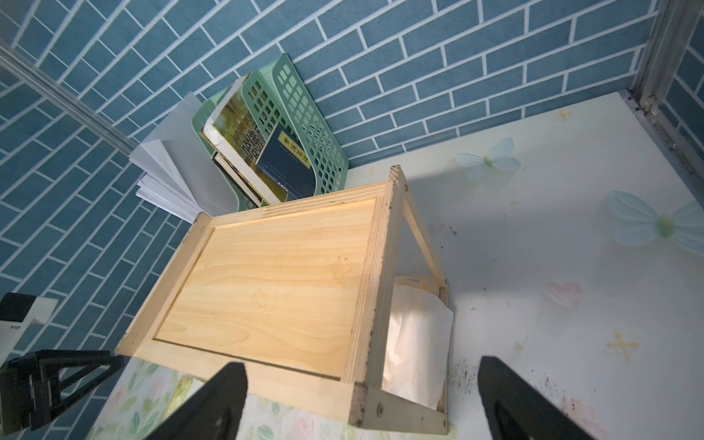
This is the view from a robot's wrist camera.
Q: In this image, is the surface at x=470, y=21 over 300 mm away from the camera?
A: yep
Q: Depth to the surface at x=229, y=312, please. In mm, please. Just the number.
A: 249
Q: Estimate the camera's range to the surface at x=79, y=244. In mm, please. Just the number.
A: 643
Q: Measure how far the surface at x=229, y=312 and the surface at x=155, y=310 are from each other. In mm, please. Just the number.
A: 121
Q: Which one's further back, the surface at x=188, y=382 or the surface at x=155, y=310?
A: surface at x=188, y=382
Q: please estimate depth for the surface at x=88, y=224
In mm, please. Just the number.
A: 661
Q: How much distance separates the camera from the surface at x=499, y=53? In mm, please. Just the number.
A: 435
